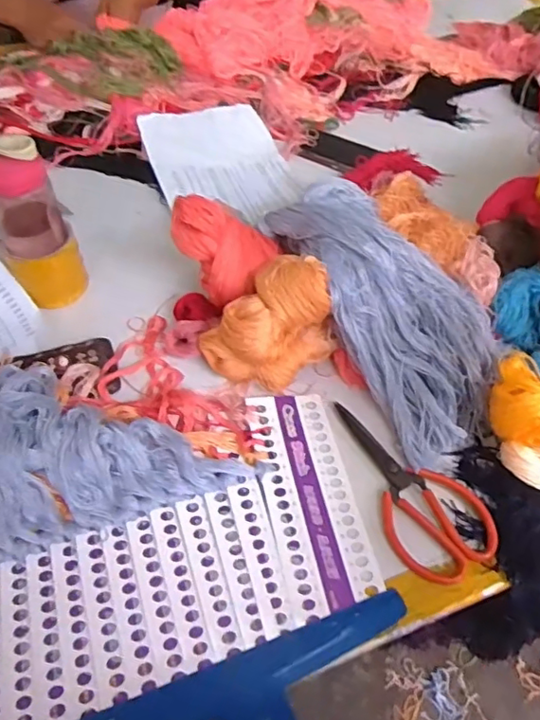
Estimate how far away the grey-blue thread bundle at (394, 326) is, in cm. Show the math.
Edges: (310, 184), (471, 443)
Real size ≈ 32.5 cm
Size in pixels = √((471 − 310)² + (443 − 184)²) = 305 px
Focal length ≈ 560 px
Depth = focal length × real size ÷ size in pixels = 560 × 32.5 ÷ 305 = 59.7 cm
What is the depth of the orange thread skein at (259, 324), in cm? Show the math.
Edges: (322, 264), (216, 373)
Real size ≈ 15.9 cm
Size in pixels = √((322 − 216)² + (373 − 264)²) = 152 px
Depth = focal length × real size ÷ size in pixels = 560 × 15.9 ÷ 152 = 58.6 cm
